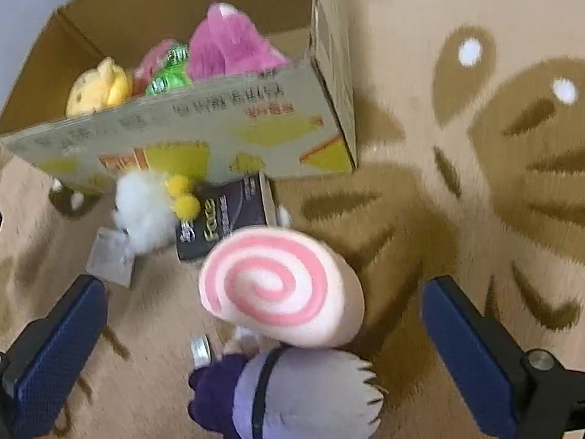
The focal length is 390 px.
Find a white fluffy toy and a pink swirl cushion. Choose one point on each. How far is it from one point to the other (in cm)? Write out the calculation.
White fluffy toy: at (147, 211), depth ≈ 23.6 cm
Pink swirl cushion: at (282, 286), depth ≈ 17.4 cm
Offset across the image ≈ 8.6 cm
Depth offset = 23.6 - 17.4 = 6.2 cm
Total distance = √(offset across the image² + depth offset²) = √(8.6² + 6.2²) = 10.6 cm
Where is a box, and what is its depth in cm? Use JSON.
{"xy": [204, 142], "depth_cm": 21.6}
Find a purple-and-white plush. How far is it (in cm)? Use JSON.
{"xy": [298, 412], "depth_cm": 14.7}
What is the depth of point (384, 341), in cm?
18.8
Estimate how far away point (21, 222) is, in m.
0.353
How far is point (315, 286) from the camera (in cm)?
16.8
